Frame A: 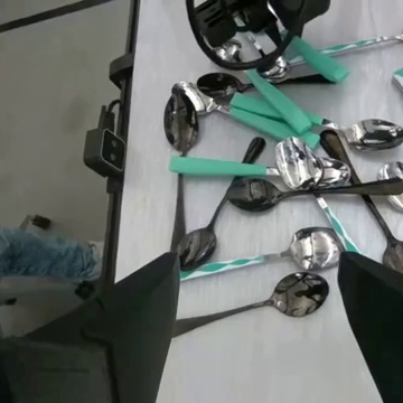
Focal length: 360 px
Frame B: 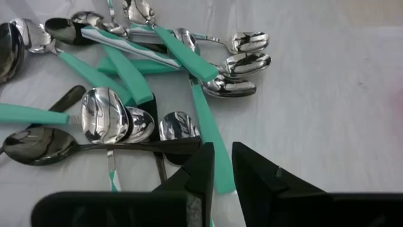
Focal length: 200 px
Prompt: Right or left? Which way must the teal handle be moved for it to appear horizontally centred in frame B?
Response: right

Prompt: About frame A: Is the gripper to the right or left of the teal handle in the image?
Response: left

